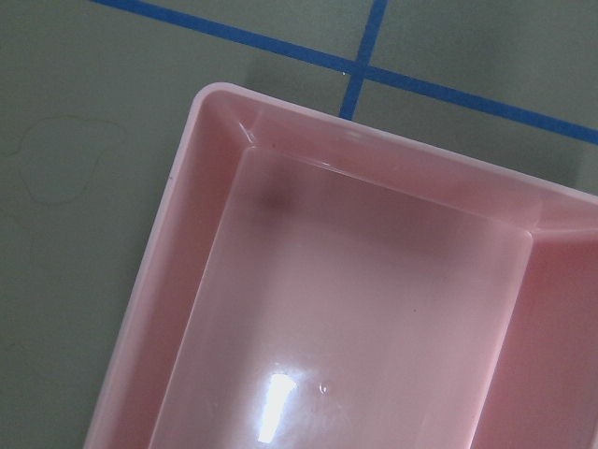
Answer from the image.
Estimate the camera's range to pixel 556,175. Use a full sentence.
From where the picture was taken, pixel 556,175 is about 0.313 metres away.

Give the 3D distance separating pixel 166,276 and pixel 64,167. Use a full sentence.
Taking depth into account, pixel 166,276 and pixel 64,167 are 0.146 metres apart.

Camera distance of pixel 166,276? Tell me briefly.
Pixel 166,276 sits 0.247 metres from the camera.

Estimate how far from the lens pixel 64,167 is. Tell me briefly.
Pixel 64,167 is at a depth of 0.324 metres.

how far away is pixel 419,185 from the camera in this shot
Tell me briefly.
Judging by eye, pixel 419,185 is 0.291 metres from the camera.

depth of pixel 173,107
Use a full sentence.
The estimated depth of pixel 173,107 from the camera is 0.322 metres.

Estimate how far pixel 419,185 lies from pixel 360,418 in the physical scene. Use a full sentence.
A straight line from pixel 360,418 to pixel 419,185 would be 0.172 metres long.

